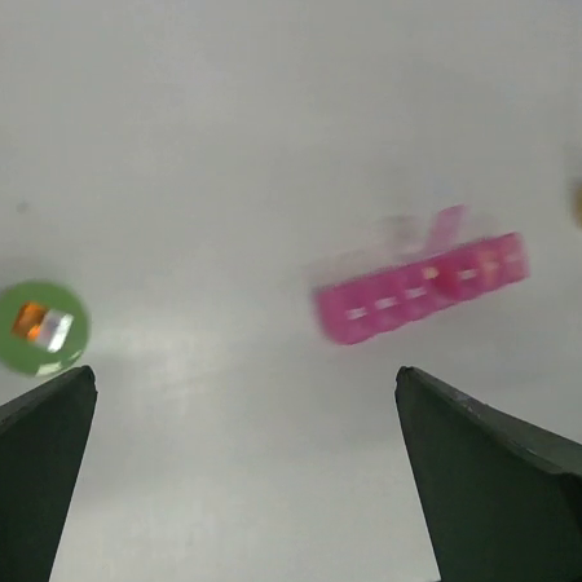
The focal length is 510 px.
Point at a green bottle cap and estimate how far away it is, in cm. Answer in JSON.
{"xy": [38, 320], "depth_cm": 25.1}
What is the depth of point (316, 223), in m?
0.351
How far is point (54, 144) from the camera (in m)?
0.278
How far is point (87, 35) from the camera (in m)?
0.289
